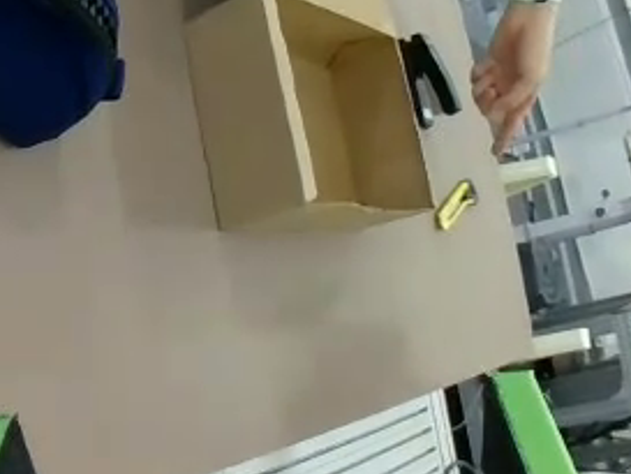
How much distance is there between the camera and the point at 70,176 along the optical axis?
0.544m

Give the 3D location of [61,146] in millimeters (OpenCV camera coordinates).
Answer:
(-169, -59, 541)

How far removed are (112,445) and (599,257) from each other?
3920 mm

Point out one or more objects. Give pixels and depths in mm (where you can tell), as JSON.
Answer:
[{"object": "open brown box", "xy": [317, 98]}, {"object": "black stapler", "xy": [431, 77], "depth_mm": 1059}, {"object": "yellow-and-black utility knife", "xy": [456, 206], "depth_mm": 1091}]

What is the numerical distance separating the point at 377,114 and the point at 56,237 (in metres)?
0.427

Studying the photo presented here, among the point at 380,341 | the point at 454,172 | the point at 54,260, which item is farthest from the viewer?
the point at 454,172

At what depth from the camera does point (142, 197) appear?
0.602 m

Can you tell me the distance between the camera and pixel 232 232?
2.240ft

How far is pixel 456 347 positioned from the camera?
39.77 inches

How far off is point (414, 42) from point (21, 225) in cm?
68.0

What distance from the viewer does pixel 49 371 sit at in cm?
49.5

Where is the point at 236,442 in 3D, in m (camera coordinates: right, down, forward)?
(-0.058, 0.159, 0.631)

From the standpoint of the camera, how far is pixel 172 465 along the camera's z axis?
0.566 m

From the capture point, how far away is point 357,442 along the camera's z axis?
1.023 metres

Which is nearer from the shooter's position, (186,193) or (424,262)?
(186,193)

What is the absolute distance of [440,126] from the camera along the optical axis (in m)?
1.118

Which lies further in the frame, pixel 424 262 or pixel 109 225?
pixel 424 262

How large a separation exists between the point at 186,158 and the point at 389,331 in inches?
12.89
